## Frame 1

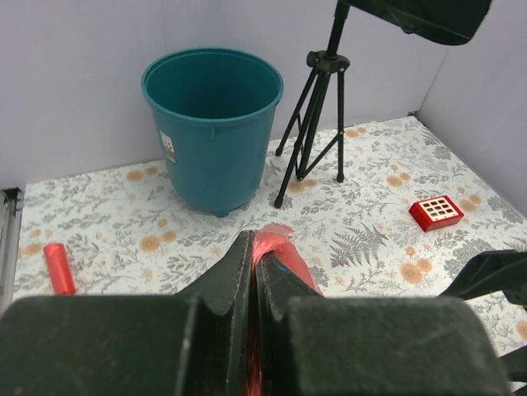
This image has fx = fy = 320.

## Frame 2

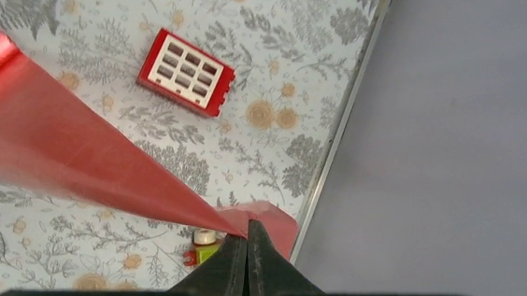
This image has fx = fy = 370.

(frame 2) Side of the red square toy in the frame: left.
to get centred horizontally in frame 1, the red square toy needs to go left.
